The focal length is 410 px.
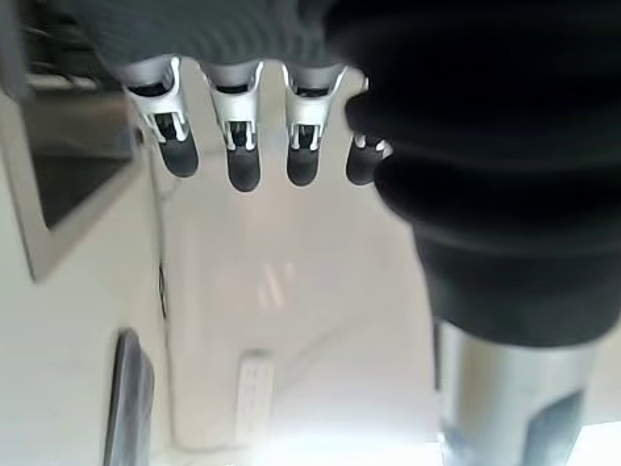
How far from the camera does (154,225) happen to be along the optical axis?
67.9 cm

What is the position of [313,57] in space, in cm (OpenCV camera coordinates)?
(0.0, -3.1, 7.4)

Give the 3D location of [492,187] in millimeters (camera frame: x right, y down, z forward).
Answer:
(22, -5, 50)

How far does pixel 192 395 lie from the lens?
0.82 m

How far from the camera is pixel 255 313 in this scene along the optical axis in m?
0.79

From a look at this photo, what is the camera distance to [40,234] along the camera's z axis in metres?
0.22

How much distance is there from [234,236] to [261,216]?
2.35 inches

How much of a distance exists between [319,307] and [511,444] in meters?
0.76

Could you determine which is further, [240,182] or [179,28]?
[240,182]

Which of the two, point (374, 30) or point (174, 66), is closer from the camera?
point (374, 30)

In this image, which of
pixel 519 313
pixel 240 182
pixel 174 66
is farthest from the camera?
pixel 240 182

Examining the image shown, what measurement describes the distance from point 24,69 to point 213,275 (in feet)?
1.87

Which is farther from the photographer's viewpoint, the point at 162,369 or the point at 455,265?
the point at 162,369

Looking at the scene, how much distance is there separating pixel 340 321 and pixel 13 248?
695mm

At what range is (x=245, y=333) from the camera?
799mm

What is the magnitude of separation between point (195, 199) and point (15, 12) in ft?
1.67

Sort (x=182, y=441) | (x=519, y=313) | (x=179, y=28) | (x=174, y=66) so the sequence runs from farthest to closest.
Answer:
(x=182, y=441) → (x=174, y=66) → (x=179, y=28) → (x=519, y=313)

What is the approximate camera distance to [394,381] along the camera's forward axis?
0.92m

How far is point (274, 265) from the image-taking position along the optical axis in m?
0.77

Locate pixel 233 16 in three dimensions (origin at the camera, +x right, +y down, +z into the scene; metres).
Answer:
(-0.012, -0.034, 0.067)

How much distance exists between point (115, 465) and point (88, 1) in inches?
14.70

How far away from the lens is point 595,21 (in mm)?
42

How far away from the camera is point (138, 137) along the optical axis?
528 millimetres
